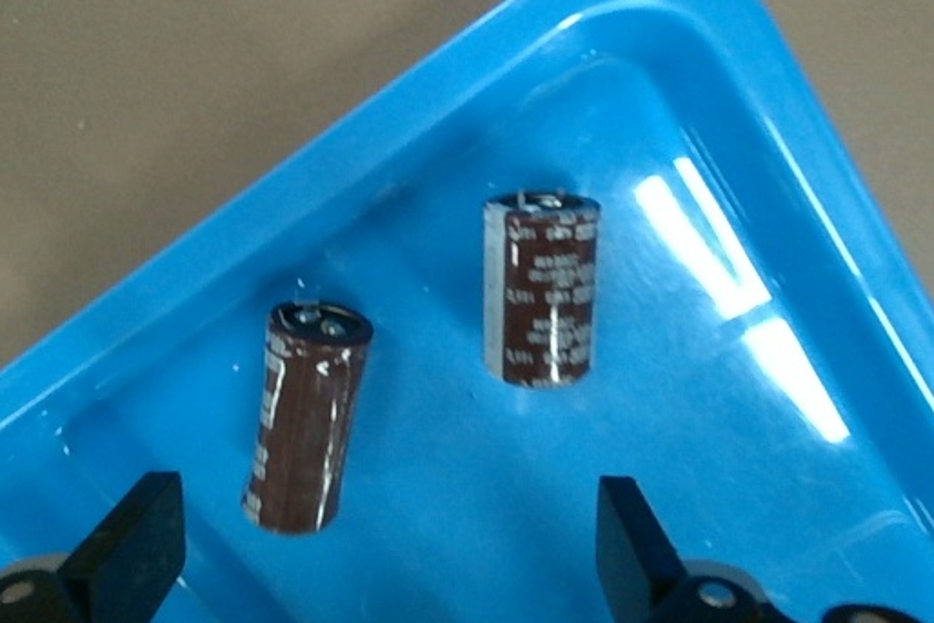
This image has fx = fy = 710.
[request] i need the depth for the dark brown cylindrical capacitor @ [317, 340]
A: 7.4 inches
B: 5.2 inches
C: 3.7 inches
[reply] A
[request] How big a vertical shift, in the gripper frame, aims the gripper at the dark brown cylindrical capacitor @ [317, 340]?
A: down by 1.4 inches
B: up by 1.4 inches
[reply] B
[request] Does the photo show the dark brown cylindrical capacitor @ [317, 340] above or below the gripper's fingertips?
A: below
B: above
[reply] B
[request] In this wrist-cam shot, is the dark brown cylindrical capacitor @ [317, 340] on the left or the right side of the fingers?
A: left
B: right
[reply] A
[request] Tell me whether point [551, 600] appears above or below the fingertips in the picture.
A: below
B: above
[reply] A
